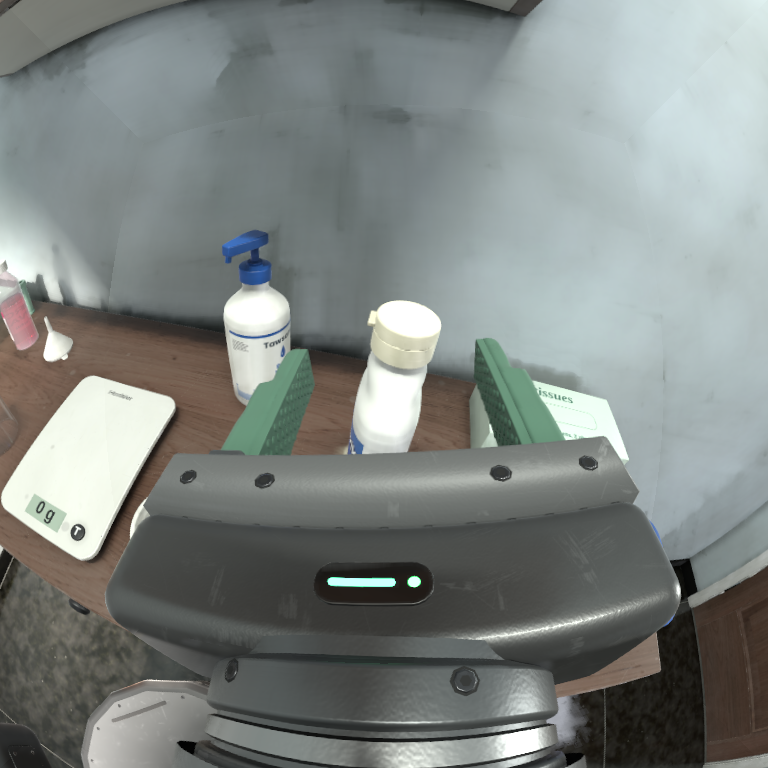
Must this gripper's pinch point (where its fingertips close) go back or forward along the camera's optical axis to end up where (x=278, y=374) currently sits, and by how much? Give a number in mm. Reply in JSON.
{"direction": "back", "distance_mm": 22}

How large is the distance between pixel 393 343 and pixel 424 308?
0.037 metres

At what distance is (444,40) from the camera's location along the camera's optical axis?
23.6cm

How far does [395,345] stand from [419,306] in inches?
1.44

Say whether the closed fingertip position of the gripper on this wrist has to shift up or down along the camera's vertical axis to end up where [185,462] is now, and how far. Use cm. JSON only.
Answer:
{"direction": "down", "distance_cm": 3.0}

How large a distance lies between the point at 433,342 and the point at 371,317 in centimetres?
4.0

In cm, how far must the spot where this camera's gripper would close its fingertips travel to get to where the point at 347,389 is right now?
30.3

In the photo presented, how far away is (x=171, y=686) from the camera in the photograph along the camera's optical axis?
0.477 metres

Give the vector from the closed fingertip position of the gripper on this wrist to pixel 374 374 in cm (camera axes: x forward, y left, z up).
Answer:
(5.7, 1.0, -0.4)

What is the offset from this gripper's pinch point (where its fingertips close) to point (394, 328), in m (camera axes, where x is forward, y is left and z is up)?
(0.032, -0.002, 0.021)

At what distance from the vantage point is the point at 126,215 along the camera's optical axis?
39.0 cm

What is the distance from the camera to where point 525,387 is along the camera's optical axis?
118 mm

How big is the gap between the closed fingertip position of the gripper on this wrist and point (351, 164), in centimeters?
29.8

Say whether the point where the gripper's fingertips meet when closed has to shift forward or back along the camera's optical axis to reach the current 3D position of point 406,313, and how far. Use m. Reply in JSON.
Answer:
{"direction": "forward", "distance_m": 0.046}

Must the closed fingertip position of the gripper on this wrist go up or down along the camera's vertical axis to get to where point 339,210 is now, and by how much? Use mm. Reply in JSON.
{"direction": "up", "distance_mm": 194}

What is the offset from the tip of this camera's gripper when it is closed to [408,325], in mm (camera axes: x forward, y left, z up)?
(37, -10, 23)

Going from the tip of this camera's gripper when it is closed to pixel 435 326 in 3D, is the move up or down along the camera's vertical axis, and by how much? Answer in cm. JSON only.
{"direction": "up", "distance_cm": 2.4}

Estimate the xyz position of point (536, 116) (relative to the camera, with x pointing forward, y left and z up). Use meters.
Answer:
(0.278, -0.162, 0.284)

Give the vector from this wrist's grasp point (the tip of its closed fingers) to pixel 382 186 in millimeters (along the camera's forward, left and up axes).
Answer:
(195, 5, 212)

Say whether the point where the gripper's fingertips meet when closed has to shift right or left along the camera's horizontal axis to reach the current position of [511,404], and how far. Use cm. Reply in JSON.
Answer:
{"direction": "right", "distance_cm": 3.8}
